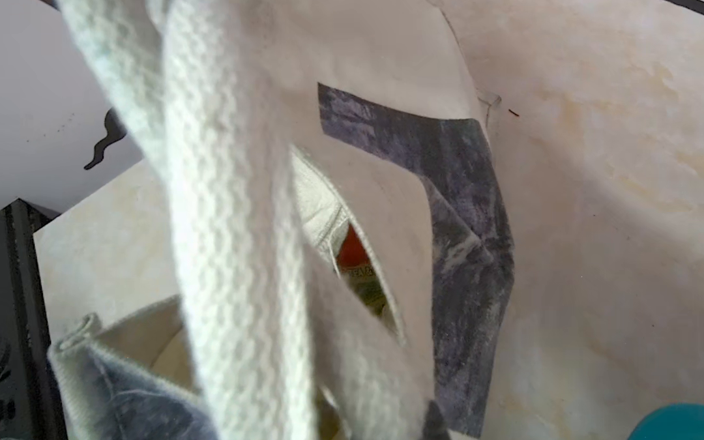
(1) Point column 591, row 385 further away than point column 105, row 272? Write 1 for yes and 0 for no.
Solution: 0
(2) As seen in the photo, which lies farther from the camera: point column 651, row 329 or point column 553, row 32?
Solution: point column 553, row 32
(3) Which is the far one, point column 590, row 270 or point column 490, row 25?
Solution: point column 490, row 25
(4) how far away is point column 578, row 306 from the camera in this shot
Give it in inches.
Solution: around 12.7 in
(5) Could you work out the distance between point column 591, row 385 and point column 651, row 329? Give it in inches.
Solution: around 2.3 in
